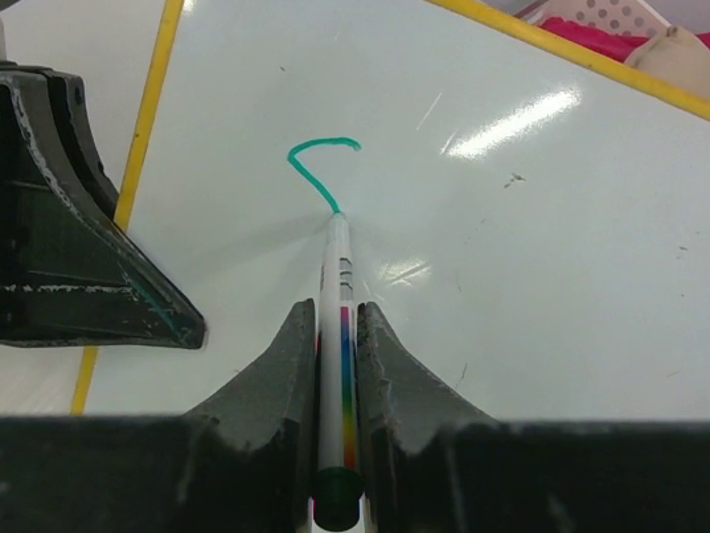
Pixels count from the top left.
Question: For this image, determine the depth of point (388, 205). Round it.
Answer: 20cm.

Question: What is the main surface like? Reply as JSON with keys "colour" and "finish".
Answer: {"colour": "white", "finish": "glossy"}

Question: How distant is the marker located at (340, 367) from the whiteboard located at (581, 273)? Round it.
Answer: 12cm.

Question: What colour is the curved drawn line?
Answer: teal green

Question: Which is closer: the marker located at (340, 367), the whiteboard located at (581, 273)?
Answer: The marker.

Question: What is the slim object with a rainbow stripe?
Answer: a marker pen

